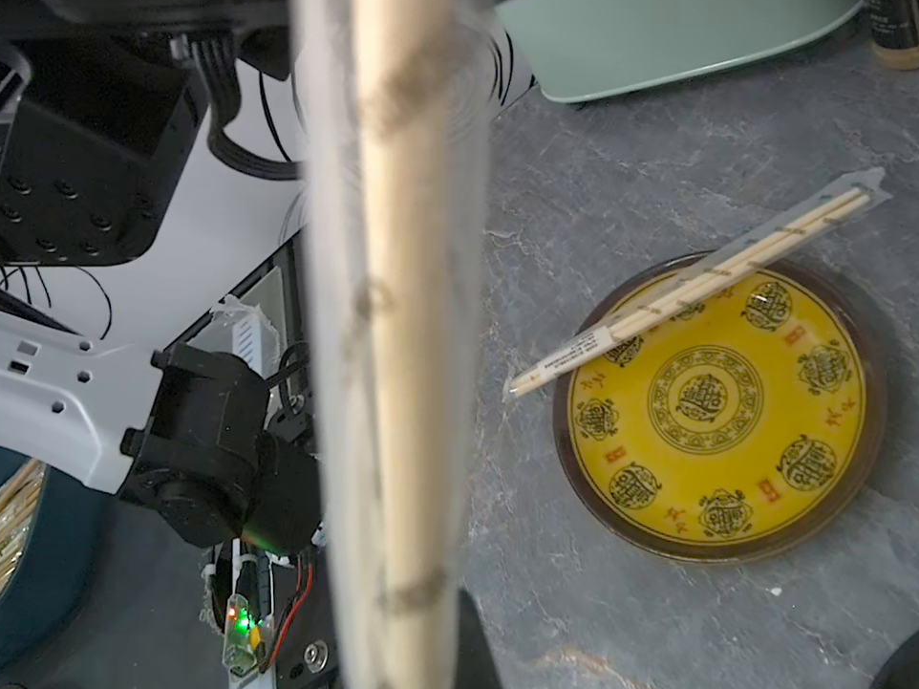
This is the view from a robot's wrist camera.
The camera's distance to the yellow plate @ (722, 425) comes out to 306 millimetres.
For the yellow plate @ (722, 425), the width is 139 millimetres.
